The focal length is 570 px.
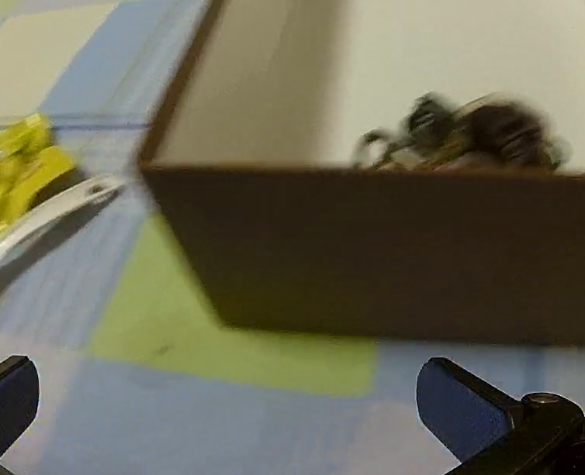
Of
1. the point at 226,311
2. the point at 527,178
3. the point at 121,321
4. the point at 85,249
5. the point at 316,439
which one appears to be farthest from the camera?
the point at 85,249

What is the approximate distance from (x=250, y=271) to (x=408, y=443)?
0.331 ft

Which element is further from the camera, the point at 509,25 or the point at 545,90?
the point at 509,25

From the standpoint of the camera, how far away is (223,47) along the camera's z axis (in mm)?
267

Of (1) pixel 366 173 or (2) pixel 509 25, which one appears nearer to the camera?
(1) pixel 366 173

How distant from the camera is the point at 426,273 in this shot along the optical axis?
0.708 ft

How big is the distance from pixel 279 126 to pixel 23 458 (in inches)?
9.62

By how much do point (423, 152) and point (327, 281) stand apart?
0.13 m

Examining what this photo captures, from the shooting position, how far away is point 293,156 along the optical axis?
1.134 ft

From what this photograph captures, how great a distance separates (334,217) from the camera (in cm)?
19.7

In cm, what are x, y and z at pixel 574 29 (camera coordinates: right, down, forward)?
(21.8, -15.5, 38.5)

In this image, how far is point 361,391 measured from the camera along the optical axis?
0.833ft

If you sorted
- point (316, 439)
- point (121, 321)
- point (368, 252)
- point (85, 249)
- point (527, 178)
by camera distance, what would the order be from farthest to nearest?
point (85, 249) → point (121, 321) → point (316, 439) → point (368, 252) → point (527, 178)

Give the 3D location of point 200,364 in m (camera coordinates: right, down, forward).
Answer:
(-0.044, 0.062, 0.274)

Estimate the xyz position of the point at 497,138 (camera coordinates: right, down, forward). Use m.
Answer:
(0.100, -0.047, 0.266)

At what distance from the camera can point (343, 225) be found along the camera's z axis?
20.1cm

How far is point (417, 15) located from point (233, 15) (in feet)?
0.64

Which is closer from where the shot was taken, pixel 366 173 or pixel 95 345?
pixel 366 173

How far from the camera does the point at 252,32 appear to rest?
312mm

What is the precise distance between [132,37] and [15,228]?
0.22 m

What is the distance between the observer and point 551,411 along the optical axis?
0.09m

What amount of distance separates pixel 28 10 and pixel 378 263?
520 mm

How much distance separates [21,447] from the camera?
0.839ft
